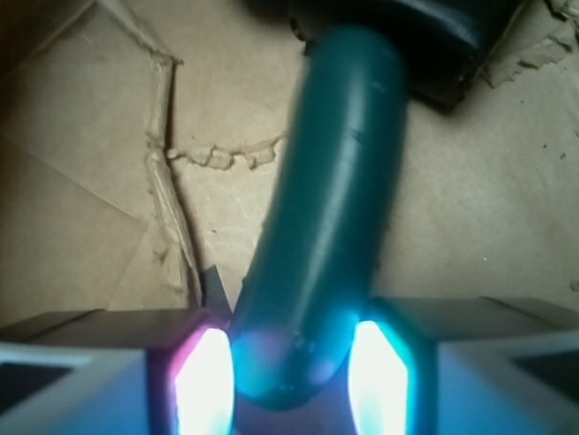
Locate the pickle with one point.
(333, 203)
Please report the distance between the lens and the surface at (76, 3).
Approximately 9.8 cm.
